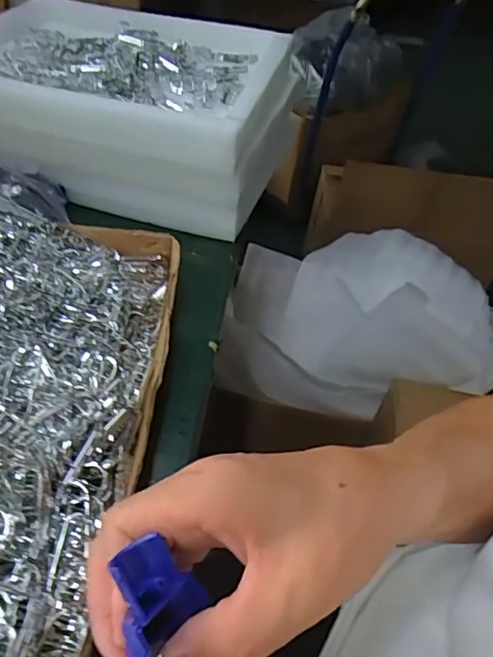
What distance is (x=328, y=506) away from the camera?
0.20m

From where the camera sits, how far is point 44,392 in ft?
1.09

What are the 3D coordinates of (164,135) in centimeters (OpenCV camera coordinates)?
(-8.0, -18.4, 52.8)

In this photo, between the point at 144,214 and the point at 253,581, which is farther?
the point at 144,214

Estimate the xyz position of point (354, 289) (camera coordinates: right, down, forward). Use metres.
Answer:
(0.194, -0.066, 0.996)

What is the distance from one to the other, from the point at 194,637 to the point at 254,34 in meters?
0.69

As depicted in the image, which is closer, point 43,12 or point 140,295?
point 140,295

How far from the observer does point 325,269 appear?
1101 mm

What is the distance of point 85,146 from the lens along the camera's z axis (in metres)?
0.56

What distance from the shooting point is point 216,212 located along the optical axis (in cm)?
58.8

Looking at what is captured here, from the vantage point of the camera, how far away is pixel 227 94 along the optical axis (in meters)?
0.60

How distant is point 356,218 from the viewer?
1.62 m

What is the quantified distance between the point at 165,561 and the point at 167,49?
2.061 feet

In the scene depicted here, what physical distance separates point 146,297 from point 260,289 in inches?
26.60

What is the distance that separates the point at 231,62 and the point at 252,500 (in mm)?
608

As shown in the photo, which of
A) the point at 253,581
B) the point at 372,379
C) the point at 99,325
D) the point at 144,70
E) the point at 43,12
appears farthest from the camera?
the point at 372,379

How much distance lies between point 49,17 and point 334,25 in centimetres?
139.6

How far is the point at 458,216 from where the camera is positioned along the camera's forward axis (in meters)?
1.70

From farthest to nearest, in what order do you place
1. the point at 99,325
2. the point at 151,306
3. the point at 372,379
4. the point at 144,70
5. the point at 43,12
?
the point at 372,379 → the point at 43,12 → the point at 144,70 → the point at 151,306 → the point at 99,325

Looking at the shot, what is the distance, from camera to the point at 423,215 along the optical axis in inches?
65.11

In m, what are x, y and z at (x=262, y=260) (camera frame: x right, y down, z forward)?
(0.033, -0.146, 1.193)

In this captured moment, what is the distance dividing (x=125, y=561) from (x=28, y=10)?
2.398ft

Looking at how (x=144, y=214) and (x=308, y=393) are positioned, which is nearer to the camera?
(x=144, y=214)
